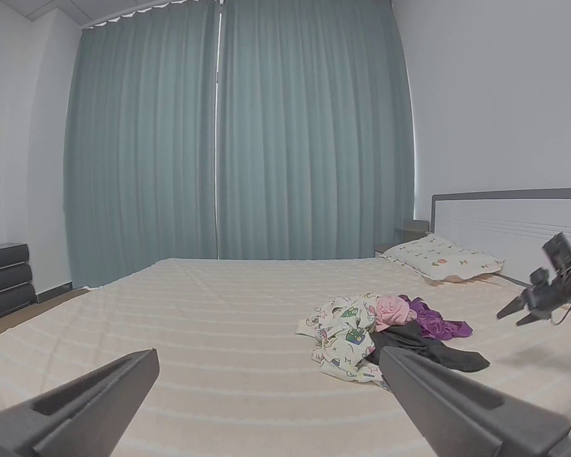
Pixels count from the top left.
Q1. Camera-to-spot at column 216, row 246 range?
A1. 1.97 m.

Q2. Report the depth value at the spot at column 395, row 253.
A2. 1.55 m.

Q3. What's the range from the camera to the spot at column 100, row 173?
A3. 1.88 m.

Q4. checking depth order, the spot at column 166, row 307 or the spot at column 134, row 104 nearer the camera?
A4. The spot at column 166, row 307.

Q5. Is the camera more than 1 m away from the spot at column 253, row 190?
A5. Yes.

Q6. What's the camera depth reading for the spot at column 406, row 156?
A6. 1.98 m.

